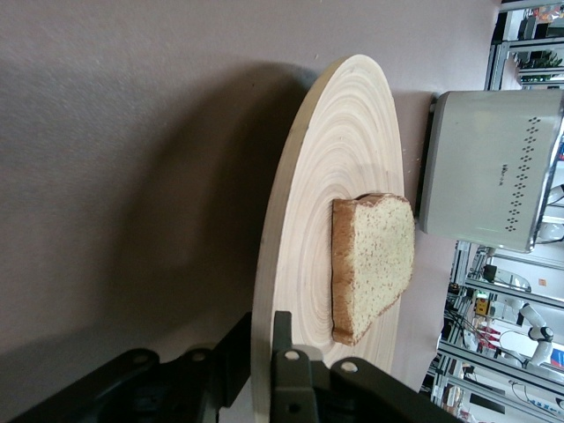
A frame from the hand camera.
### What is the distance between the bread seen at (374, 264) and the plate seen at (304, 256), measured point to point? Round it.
9cm

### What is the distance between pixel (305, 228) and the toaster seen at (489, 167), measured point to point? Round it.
45cm

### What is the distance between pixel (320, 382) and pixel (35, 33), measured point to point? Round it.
14cm

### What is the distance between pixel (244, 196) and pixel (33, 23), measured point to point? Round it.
12cm

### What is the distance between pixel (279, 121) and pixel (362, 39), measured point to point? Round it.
14cm

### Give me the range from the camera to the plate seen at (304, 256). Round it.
21cm

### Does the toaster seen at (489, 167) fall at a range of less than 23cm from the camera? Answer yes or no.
no

